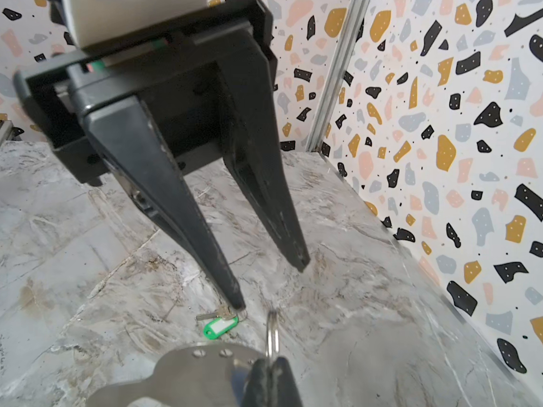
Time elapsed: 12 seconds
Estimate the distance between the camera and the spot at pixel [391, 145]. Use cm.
Approximately 70 cm.
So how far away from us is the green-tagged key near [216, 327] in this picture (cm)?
I'd estimate 41 cm.
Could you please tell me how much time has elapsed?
12 seconds
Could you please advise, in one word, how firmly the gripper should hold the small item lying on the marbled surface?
Gently
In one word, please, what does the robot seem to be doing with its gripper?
Grasping
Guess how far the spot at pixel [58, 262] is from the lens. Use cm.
About 43 cm from the camera.
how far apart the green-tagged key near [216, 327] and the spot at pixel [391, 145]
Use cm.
Roughly 52 cm.
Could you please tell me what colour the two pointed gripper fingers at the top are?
The two pointed gripper fingers are black.
